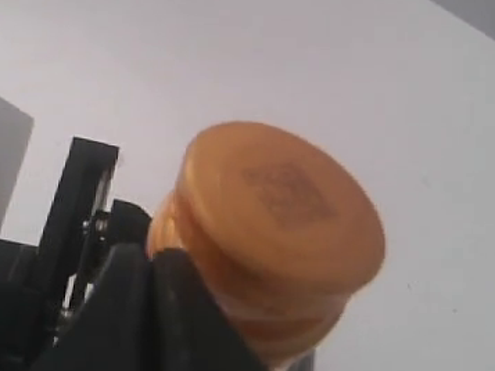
Is the bottle located on the left relative to the gripper in this image? Return a boolean. -> False
